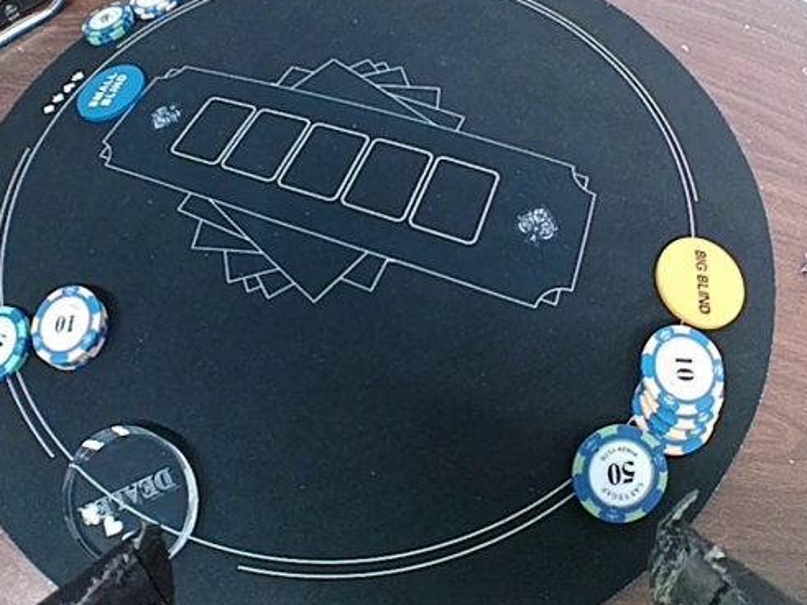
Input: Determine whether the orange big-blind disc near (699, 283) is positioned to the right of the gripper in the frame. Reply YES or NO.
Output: YES
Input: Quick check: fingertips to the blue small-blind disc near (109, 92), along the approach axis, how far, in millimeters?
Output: About 267mm.
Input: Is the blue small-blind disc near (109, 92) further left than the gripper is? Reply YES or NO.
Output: YES
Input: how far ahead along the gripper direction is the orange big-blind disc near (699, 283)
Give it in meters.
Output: The orange big-blind disc near (699, 283): 0.157m.
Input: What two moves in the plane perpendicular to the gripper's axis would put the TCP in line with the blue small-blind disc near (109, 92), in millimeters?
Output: You'd move 190mm left and 64mm up.
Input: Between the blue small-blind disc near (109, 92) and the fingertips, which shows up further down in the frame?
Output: In the frame, the fingertips appear further down.
